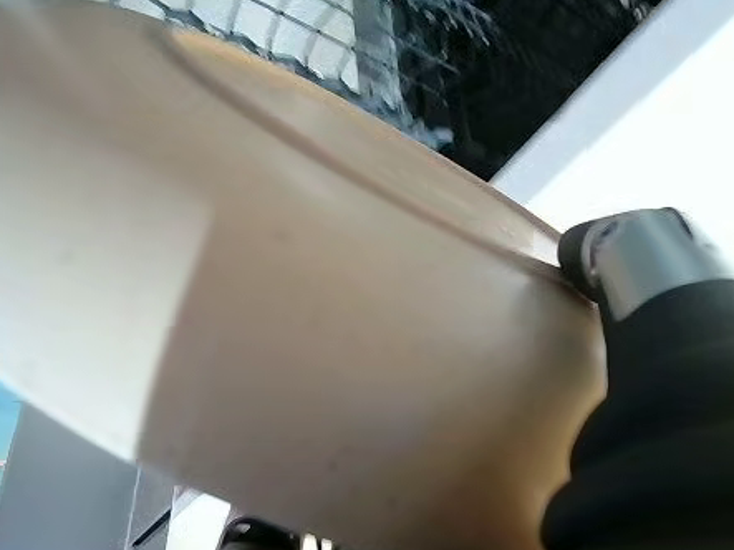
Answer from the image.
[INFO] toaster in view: No
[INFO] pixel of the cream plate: [231, 352]
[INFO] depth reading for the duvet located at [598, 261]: Not in frame
